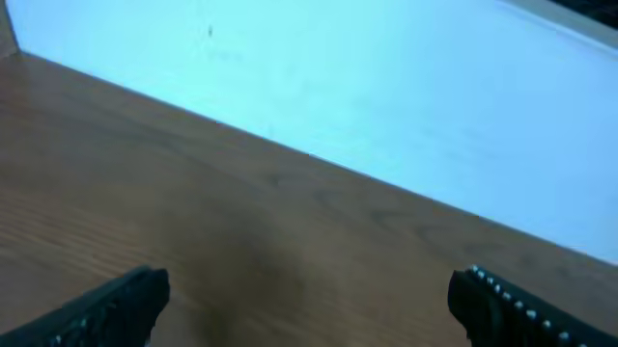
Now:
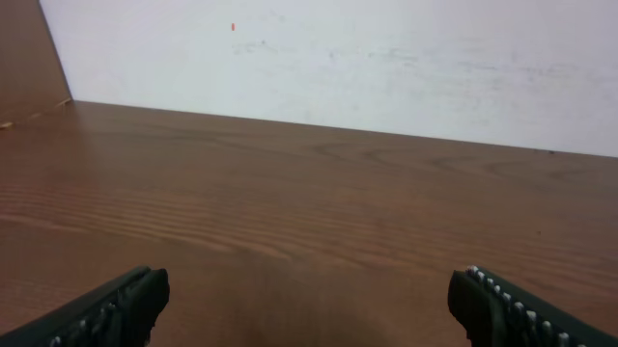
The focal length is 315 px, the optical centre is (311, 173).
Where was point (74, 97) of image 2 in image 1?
[21, 47]
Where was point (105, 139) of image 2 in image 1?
[54, 124]
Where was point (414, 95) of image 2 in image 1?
[376, 144]
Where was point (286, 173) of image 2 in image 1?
[233, 207]
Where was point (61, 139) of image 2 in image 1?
[1, 114]
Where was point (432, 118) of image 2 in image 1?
[387, 165]
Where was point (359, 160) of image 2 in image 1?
[306, 201]
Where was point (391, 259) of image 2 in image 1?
[300, 328]
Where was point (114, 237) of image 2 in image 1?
[50, 268]
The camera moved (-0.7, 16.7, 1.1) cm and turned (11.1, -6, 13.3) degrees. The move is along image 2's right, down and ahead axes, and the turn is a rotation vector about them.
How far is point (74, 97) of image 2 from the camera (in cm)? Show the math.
Match in image 1: (21, 47)
Lens distortion: small
Corrected for the turn = (21, 47) rotated by (-11.1, 6, -13.3) degrees = (73, 177)
Shift in y = 177 − 97 = 80 px
Pixels from centre = 177 − 173 = 4 px
Depth = (focal length × move down − pixels from centre × move ahead) / shift = (315 × 16.7 − 4 × 1.1) / 80 = (5260.5 − 4.4) / 80 = 5256.1 / 80 = 65.7 cm
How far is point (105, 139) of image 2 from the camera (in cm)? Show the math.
Match in image 1: (54, 124)
Lens distortion: small
Corrected for the turn = (54, 124) rotated by (-11.1, 6, -13.3) degrees = (106, 239)
Shift in y = 239 − 139 = 100 px
Pixels from centre = 239 − 173 = 66 px
Depth = (focal length × move down − pixels from centre × move ahead) / shift = (315 × 16.7 − 66 × 1.1) / 100 = (5260.5 − 72.6) / 100 = 5187.9 / 100 = 51.9 cm
